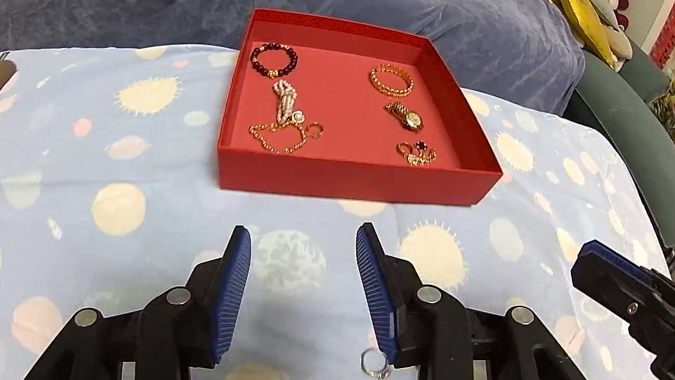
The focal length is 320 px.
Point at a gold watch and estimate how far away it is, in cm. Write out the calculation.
Location: (405, 116)
Edges: (392, 102), (420, 130)
Apparent span = √((420 - 392)² + (130 - 102)²) = 40 px
Physical span ≈ 4.3 cm
Distance = focal length · physical span / apparent span = 320 · 4.3 / 40 = 34.4 cm
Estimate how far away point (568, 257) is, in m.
0.259
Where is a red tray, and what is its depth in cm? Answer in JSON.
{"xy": [355, 178], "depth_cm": 24.0}
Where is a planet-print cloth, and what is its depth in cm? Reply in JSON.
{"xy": [43, 221], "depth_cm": 18.8}
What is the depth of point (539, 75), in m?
0.857
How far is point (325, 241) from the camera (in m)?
0.235
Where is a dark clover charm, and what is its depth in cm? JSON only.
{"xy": [420, 146], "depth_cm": 31.9}
